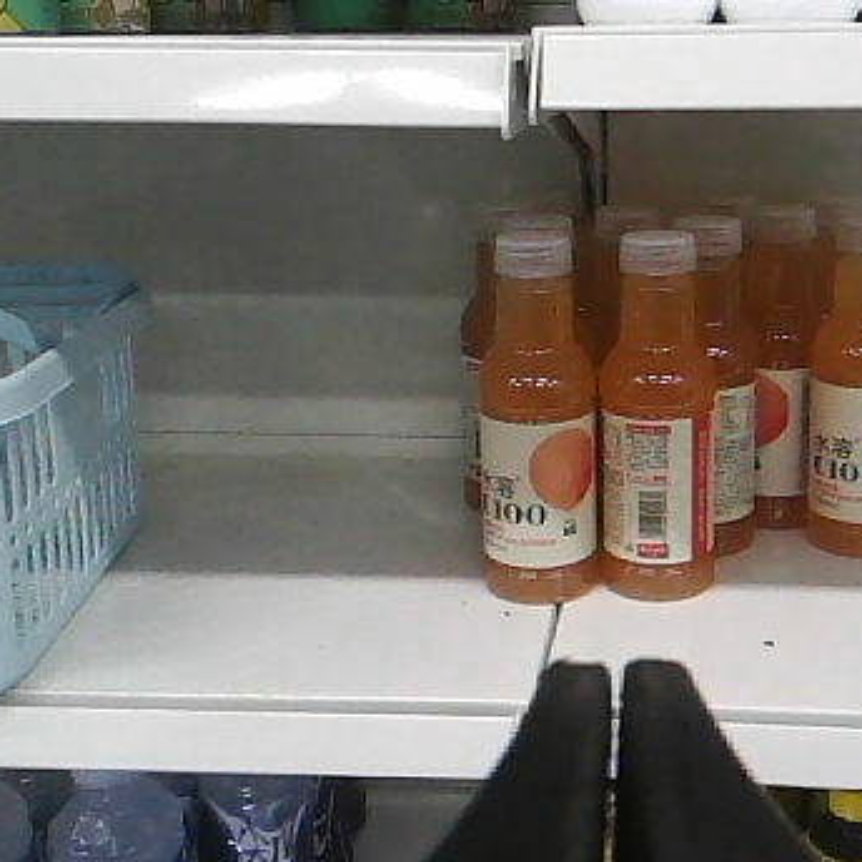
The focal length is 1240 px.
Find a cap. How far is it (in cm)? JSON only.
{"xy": [650, 254], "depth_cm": 63.0}
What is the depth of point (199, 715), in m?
0.577
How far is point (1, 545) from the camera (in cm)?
55.6
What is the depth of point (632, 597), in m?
0.678
